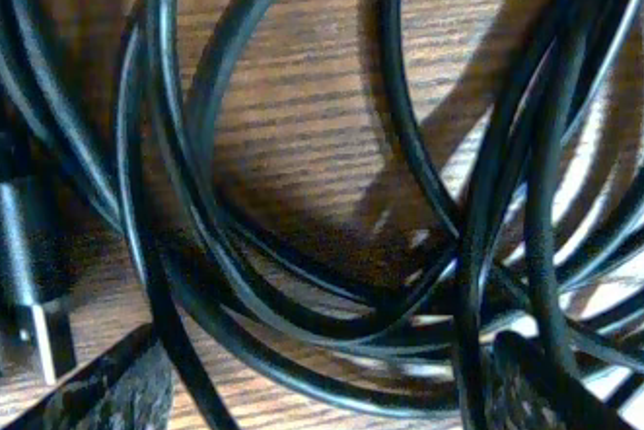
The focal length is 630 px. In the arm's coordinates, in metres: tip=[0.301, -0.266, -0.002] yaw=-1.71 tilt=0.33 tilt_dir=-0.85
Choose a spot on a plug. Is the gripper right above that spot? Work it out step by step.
Plug: pixel (20, 213)
Spot straight below the gripper: (334, 360)
Gap right in the image ~ -0.041 m
Gap up in the image ~ 0.028 m
Image right, in the arm's axes = (cos(yaw), sin(yaw)) = (cos(-1.71), sin(-1.71)) = (-0.139, -0.990)
Image up, in the arm's axes = (-sin(yaw), cos(yaw)) = (0.990, -0.139)
Move = gap right * image right + gap up * image up = -0.041 * (-0.139, -0.990) + 0.028 * (0.990, -0.139) = (0.033, 0.037) m
Target = tip + move = (0.301, -0.266) + (0.033, 0.037) = (0.334, -0.229) m
Distance to move = sqrt(0.033**2 + 0.037**2) = 0.050 m
Lined up (within 0.02 m)? 0.050 >= 0.02, so no
